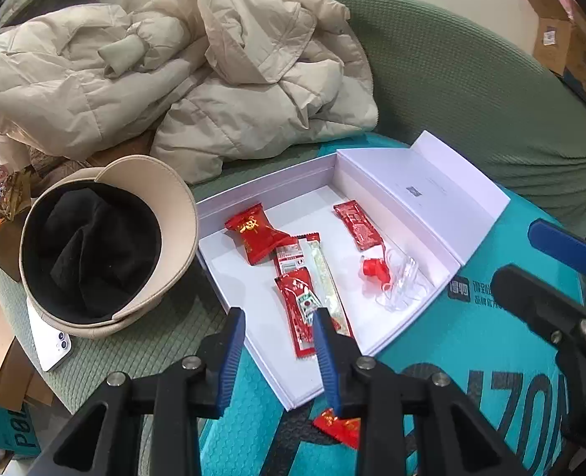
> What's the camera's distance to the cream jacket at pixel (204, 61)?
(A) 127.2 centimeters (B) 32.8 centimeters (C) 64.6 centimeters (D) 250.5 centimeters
B
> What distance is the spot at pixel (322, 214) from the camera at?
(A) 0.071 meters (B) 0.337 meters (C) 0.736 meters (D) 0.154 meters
B
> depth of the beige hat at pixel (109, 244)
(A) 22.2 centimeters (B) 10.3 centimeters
A
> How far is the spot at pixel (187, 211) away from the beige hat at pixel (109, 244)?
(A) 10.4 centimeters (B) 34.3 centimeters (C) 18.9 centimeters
A
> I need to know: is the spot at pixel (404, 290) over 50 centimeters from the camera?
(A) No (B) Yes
A
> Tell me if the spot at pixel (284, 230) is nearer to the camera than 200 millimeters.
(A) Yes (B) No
B
